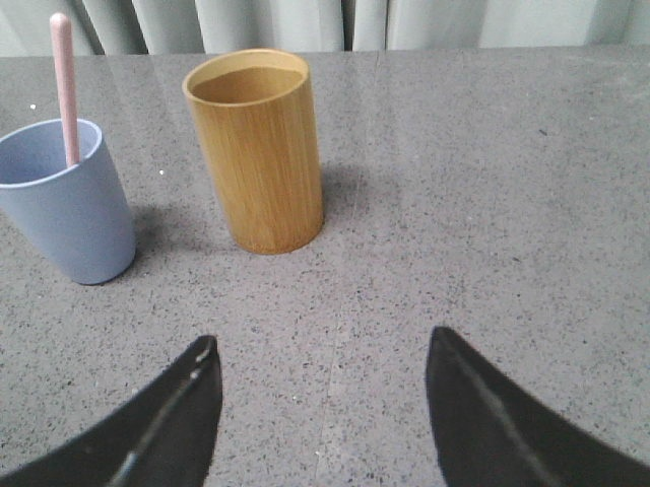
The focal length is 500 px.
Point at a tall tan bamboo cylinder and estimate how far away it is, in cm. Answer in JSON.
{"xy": [254, 156], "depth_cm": 31.8}
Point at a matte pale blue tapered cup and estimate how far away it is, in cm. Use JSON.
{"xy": [71, 210], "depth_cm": 31.8}
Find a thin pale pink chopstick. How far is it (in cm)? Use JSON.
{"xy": [59, 22], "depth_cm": 22.2}
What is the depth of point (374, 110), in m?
0.532
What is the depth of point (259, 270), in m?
0.372
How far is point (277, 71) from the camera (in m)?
0.350
